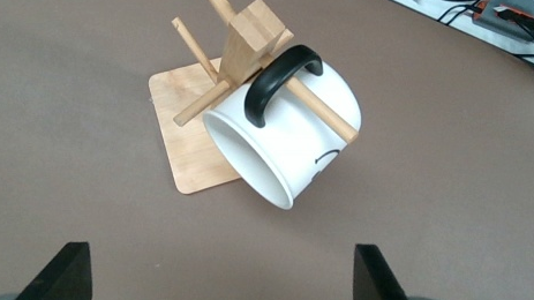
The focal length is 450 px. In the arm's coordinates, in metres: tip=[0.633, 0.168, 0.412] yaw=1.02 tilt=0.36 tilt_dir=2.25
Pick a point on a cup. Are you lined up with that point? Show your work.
Cup: at (278, 145)
Going straight down, the gripper lands at: (203, 230)
Error right in the picture ~ 0.043 m
Error up in the picture ~ 0.063 m
Picture right, in the arm's axes = (cos(yaw), sin(yaw)) = (cos(1.02), sin(1.02)) = (0.523, 0.852)
Picture up, in the arm's axes = (-sin(yaw), cos(yaw)) = (-0.852, 0.523)
Move = error right * picture right + error up * picture up = 0.043 * (0.523, 0.852) + 0.063 * (-0.852, 0.523) = (-0.031, 0.070) m
Target = tip + move = (0.633, 0.168) + (-0.031, 0.070) = (0.602, 0.238) m
Length of the move = sqrt((-0.031)**2 + 0.070**2) = 0.077 m
Lined up (within 0.02 m)? 0.077 >= 0.02, so no
